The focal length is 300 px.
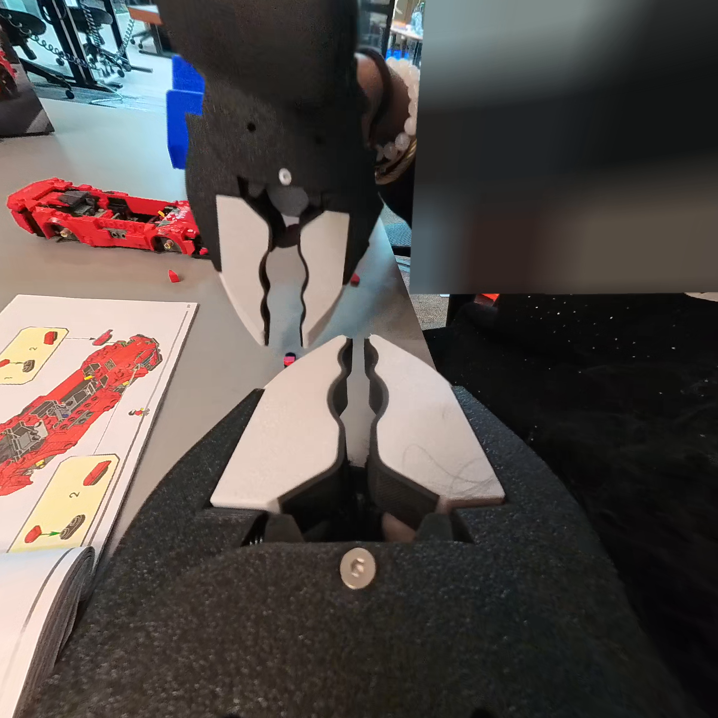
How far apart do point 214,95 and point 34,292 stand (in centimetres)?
22.7

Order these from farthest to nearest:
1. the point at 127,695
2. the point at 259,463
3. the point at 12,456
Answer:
the point at 12,456 → the point at 259,463 → the point at 127,695

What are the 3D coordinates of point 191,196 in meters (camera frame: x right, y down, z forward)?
(-0.085, -0.082, 0.152)

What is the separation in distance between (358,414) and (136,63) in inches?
230.23

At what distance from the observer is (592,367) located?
0.211 m

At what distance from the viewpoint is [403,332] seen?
26.8cm

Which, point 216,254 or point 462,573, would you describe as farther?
point 216,254

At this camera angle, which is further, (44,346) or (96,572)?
(44,346)

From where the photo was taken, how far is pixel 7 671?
0.100 m

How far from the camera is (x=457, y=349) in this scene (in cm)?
28.2

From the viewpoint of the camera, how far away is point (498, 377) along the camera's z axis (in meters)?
0.245

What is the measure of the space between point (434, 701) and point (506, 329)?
26.5cm

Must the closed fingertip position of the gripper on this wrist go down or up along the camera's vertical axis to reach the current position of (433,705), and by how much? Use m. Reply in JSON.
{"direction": "down", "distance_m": 0.051}

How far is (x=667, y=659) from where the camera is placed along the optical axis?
12.8 centimetres

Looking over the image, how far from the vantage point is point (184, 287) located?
0.266m

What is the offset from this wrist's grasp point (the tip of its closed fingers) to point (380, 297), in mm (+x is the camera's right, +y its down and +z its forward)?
(21, -53, 154)

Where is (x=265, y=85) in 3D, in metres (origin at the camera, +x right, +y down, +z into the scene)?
(-0.023, -0.068, 0.075)

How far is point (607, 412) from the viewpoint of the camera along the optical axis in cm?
18.9

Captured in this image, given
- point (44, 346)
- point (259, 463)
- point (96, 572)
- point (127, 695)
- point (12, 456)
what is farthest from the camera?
point (44, 346)

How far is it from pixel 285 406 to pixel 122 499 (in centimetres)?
13.0

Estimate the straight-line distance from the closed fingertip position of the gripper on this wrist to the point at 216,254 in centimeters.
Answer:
9.6

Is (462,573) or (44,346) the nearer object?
(462,573)

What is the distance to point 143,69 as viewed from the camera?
3.630 metres

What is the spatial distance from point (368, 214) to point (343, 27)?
0.100 meters

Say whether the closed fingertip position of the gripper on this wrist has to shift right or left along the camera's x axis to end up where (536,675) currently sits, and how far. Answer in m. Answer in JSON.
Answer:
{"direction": "right", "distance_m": 0.023}

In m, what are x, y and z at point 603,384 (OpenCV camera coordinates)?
(0.161, 0.017, 0.199)

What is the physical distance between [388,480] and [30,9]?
4.868 m
